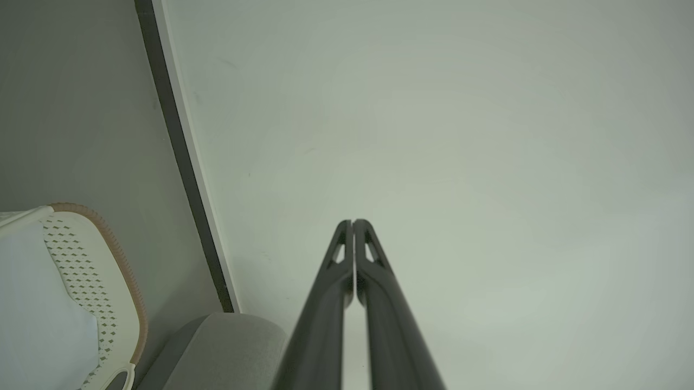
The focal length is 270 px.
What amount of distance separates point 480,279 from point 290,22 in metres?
0.92

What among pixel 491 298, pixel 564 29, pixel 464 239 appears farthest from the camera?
pixel 491 298

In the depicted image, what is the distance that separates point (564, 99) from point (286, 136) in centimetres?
68.5

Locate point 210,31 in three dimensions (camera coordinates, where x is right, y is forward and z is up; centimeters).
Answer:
(-30.9, 58.0, 40.1)

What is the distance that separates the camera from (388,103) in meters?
0.64

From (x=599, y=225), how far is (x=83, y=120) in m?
1.29

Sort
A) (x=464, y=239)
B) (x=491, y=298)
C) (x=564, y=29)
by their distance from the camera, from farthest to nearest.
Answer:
1. (x=491, y=298)
2. (x=464, y=239)
3. (x=564, y=29)

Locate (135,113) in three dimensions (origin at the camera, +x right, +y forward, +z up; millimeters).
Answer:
(-481, 581, 215)

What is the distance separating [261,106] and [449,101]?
461 mm

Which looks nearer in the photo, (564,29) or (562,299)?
(564,29)

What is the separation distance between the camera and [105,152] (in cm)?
51.3

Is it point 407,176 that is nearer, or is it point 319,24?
point 319,24

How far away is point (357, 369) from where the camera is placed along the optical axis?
1.13m

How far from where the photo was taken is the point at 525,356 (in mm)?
1064

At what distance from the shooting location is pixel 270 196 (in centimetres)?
77.3

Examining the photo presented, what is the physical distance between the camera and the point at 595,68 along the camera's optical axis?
1.869 ft

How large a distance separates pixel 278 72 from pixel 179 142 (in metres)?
0.33

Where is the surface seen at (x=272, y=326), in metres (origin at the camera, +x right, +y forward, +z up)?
(-0.204, 0.717, -0.326)

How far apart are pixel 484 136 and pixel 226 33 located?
0.66 m

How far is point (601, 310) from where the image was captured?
3.015 ft

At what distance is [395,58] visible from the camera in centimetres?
59.2

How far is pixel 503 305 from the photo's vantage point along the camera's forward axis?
3.066 ft

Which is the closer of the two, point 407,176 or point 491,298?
point 407,176
